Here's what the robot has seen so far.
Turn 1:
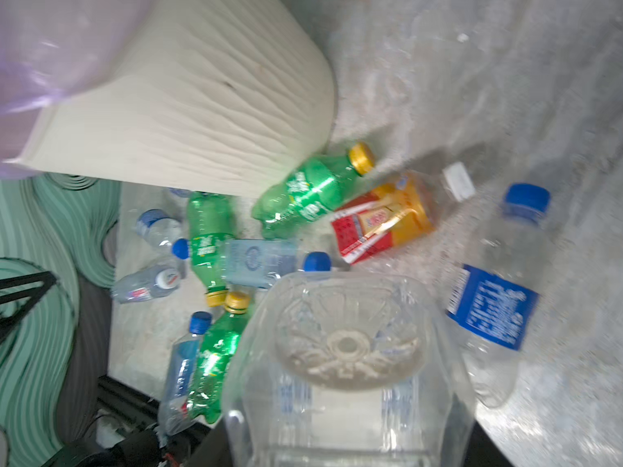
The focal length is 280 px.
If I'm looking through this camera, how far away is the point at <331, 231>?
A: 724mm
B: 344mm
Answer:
B
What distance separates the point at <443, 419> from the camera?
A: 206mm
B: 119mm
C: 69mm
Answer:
C
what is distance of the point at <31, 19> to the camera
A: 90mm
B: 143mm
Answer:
B
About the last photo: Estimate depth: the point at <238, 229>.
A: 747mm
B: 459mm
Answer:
B
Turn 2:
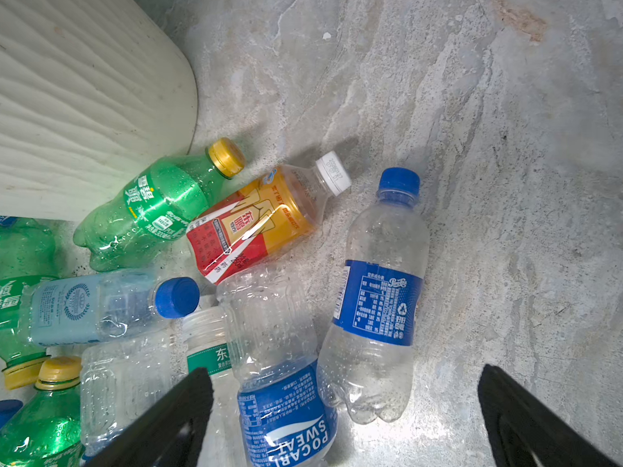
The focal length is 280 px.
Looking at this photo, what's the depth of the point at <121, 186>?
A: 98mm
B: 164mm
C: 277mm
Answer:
C
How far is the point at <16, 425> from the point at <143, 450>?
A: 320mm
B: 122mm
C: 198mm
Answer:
A
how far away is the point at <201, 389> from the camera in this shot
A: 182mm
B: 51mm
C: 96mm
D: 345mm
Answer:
C
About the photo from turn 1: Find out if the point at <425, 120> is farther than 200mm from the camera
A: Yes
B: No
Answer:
A
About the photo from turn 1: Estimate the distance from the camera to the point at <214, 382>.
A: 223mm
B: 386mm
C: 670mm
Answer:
B
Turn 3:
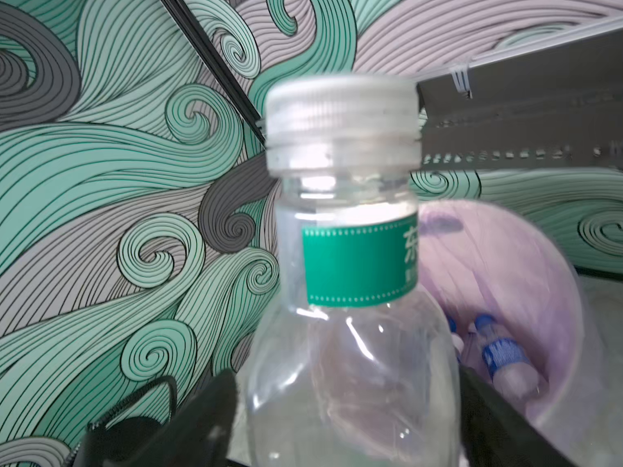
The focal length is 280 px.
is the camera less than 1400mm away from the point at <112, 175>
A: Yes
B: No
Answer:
A
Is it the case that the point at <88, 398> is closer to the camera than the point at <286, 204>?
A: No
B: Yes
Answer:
A
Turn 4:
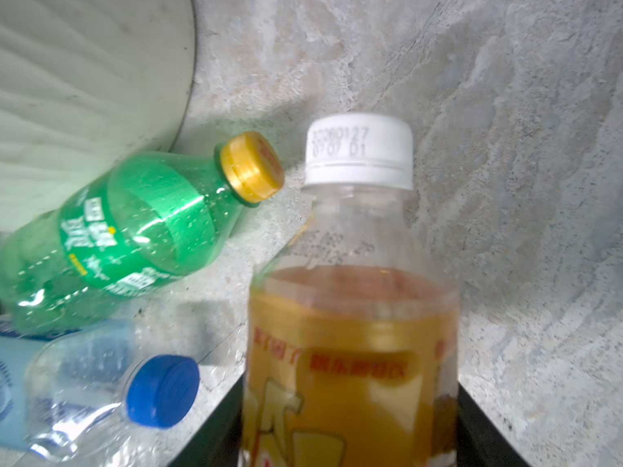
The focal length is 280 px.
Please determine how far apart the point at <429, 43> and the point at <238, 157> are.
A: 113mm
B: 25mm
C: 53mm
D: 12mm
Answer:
A
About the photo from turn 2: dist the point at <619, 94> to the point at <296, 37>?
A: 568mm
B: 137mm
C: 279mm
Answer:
C
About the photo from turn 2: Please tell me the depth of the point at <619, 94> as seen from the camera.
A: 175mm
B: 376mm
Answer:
A
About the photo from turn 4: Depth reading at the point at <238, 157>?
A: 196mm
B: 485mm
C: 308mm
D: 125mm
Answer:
D
